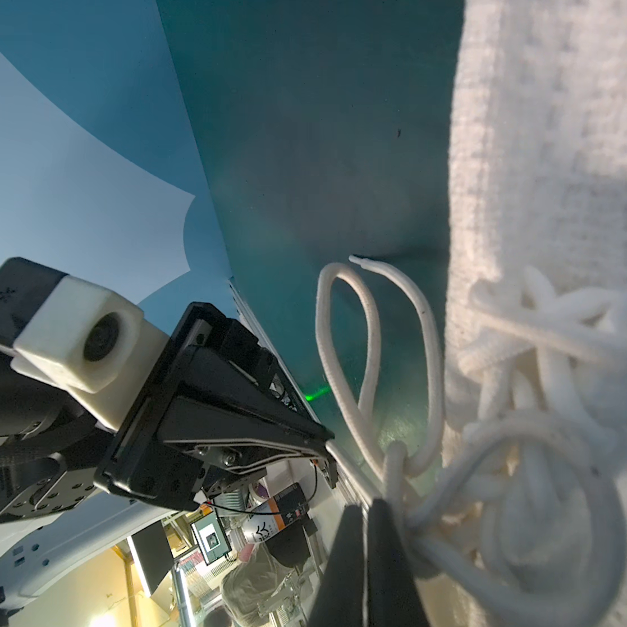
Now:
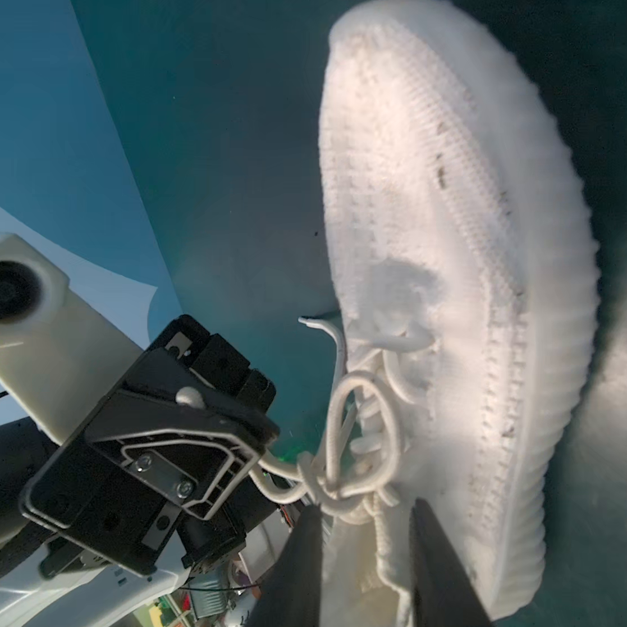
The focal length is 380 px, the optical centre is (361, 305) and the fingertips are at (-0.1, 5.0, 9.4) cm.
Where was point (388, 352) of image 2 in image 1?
[551, 352]
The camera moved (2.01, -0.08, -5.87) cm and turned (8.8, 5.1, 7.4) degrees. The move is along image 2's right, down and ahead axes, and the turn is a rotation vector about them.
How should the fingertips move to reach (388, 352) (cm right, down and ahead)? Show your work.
Match in image 1: (551, 352)
Lens distortion: small
Corrected for the turn = (551, 352) rotated by (-8.8, -5.1, -7.4) degrees = (523, 387)
Parallax in x = 523 - 388 = 135 px
Pixels from centre = 523 - 361 = 162 px
Depth = (focal length * move right - pixels from centre * move ahead) / parallax = (380 * 2.01 - 162 * (-5.87)) / 135 = (763.8 - (-950.94)) / 135 = 1714.74 / 135 = 12.7 cm
Right of the camera = (x - centre x) * depth / focal length = (388 - 361) * 12.7 / 380 = 0.9 cm
Down from the camera = (y - centre y) * depth / focal length = (352 - 305) * 12.7 / 380 = 1.6 cm
From the fingertips = (right, down, depth) - fingertips = (0.9, 1.6, 12.7) - (-0.1, 5.0, 9.4) = (1.0, -3.4, 3.3) cm
Would closing now pinch that exact spot? no
